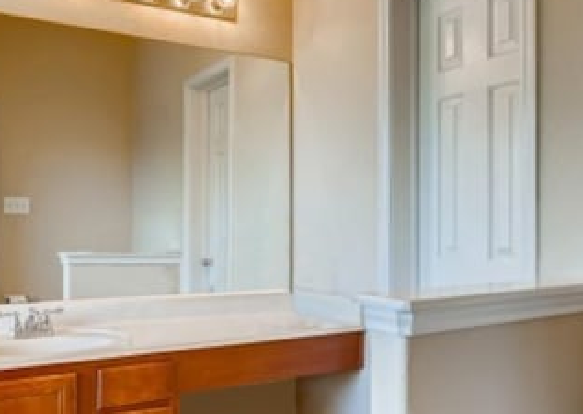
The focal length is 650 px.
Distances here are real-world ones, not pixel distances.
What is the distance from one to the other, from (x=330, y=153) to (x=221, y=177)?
1.62ft

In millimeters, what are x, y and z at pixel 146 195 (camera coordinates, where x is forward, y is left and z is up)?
(2720, 593, 45)

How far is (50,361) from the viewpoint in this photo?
1.98 meters

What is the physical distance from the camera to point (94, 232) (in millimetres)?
2615

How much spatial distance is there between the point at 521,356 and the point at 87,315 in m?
1.71

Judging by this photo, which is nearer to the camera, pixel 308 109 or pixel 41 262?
pixel 41 262

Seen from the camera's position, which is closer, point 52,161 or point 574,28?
point 574,28

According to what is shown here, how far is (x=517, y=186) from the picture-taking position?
2047 millimetres

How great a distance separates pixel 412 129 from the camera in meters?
2.49

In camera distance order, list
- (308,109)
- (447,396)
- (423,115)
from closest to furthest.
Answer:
(447,396), (423,115), (308,109)

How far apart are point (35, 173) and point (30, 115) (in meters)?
0.22

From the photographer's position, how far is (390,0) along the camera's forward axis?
2.47m

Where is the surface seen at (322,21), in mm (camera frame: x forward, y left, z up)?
(2851, -141, 811)

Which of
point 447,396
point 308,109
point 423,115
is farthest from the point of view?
point 308,109

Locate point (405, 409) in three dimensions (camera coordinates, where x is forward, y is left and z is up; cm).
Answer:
(130, -23, -41)

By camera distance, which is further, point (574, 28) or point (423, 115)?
point (423, 115)

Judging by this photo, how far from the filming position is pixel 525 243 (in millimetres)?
1907

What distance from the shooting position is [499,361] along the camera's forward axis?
143 cm

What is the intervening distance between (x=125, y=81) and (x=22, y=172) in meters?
0.53

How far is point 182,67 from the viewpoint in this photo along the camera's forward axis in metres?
2.79

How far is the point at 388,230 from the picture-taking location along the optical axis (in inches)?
96.6

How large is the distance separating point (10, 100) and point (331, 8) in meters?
1.34

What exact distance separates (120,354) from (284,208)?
116 cm
